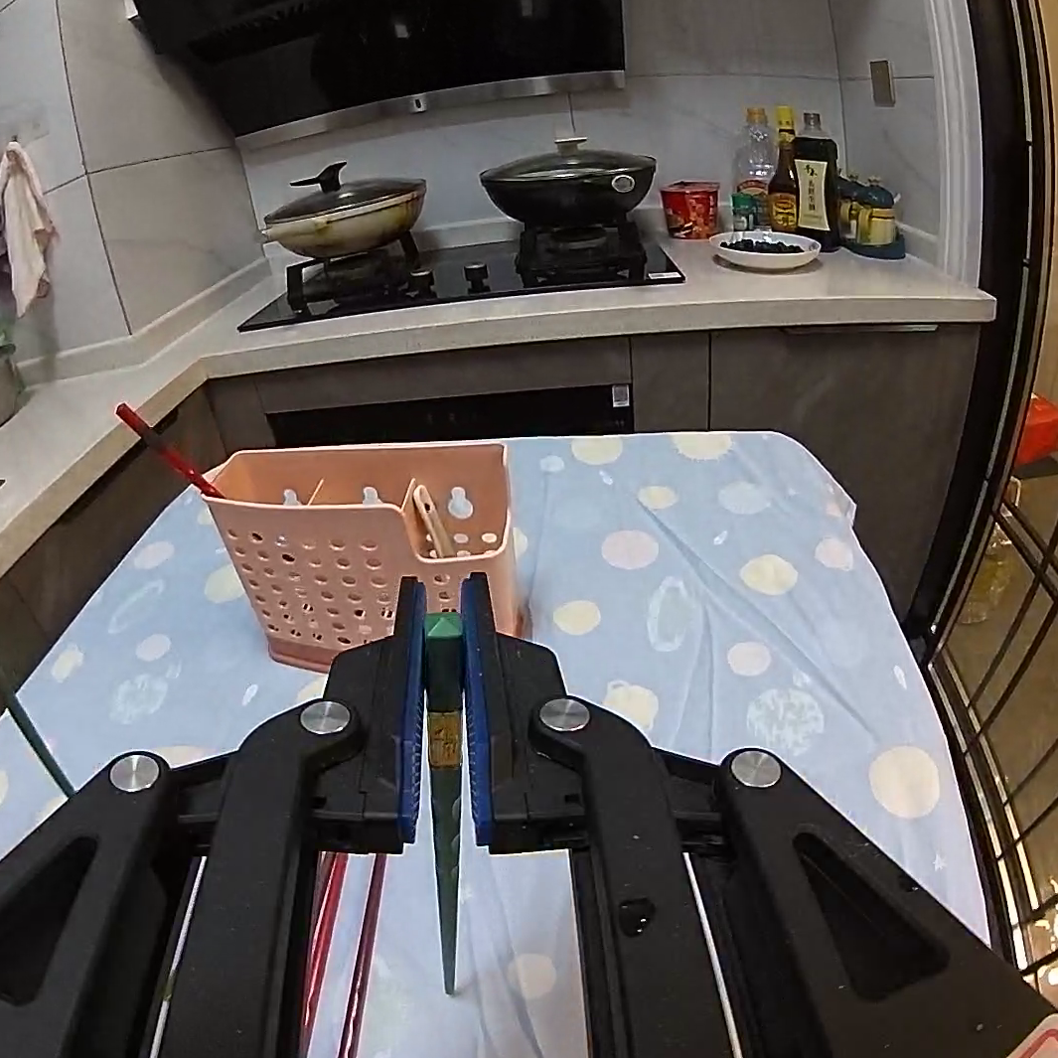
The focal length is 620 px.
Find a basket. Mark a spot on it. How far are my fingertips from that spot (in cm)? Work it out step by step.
Where the fingertips would meet: pixel (450, 615), depth ≈ 12.9 cm
Basket: pixel (323, 532), depth ≈ 34.2 cm
Forward = object depth − fingertip depth = 34.2 − 12.9 = 21.3 cm
Right of the fingertips ≈ -7.0 cm
Down from the fingertips ≈ 1.3 cm
Distance = √(forward² + right² + down²) = √(21.3² + (-7.0)² + 1.3²) = 22.5 cm
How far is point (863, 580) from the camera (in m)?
0.38
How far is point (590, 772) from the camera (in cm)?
6.8
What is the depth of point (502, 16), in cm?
98.6
